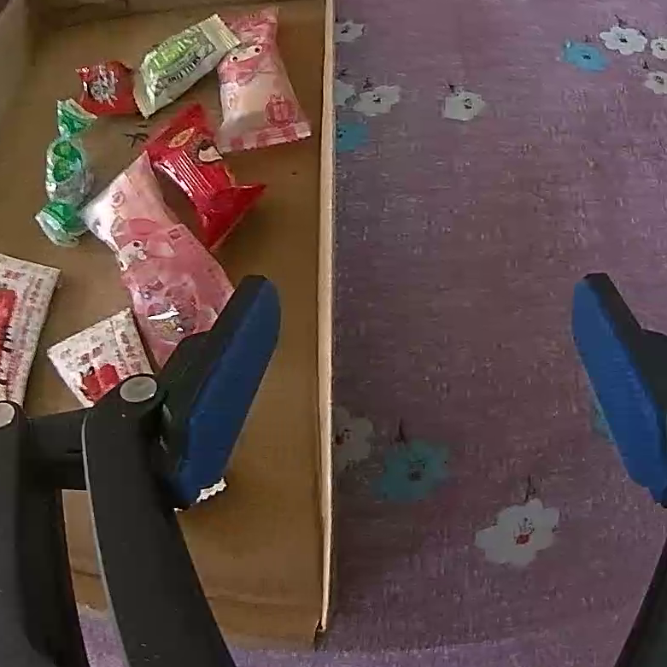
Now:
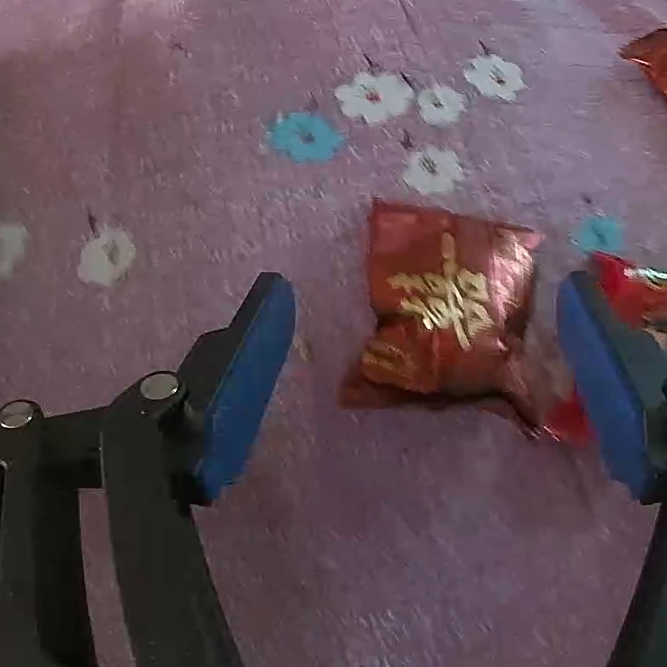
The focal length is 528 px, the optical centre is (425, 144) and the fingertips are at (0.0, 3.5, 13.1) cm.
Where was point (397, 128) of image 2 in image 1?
[639, 58]
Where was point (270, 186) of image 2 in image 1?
[566, 79]
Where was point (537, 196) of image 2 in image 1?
out of view
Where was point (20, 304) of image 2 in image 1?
[398, 127]
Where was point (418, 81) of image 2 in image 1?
[649, 34]
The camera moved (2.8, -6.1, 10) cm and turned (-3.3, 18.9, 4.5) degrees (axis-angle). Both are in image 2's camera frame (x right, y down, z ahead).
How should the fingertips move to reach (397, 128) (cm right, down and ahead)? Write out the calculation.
Same point in image 1: (639, 58)
Lens distortion: too large to triangulate
Estimated depth ~ 17.8 cm
Right of the camera = (x - centre x) * depth / focal length = (397 - 425) * 17.8 / 528 = -0.9 cm
Down from the camera = (y - centre y) * depth / focal length = (128 - 144) * 17.8 / 528 = -0.5 cm
Offset = (right, down, depth) - fingertips = (-0.9, -0.5, 17.8) - (0.0, 3.5, 13.1) = (-0.9, -4.0, 4.7) cm
Between the fingers? no
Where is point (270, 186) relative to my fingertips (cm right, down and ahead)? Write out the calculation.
Same point in image 1: (566, 79)
Lens distortion: small
Corrected for the turn = (566, 79) rotated by (3.3, -18.9, -4.5) degrees = (383, 46)
Parallax in y = 46 - 186 = -140 px
Pixels from centre = 46 - 144 = -98 px
Depth = (focal length * move down - pixels from centre * move ahead) / parallax = (528 * (-6.1) - (-98) * 10) / (-140) = (-3220.8 - (-980)) / (-140) = -2240.8 / (-140) = 16.0 cm
Right of the camera ~ -4.9 cm
Down from the camera ~ 1.3 cm
Offset = (right, down, depth) - fingertips = (-4.9, 1.3, 16.0) - (0.0, 3.5, 13.1) = (-4.9, -2.2, 2.9) cm
Between the fingers? no
